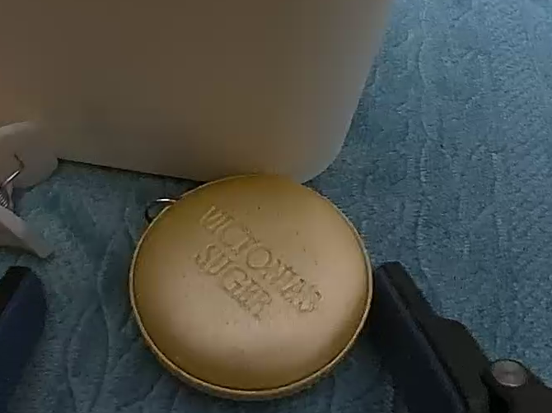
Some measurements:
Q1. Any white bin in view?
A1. yes

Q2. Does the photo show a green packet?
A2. no

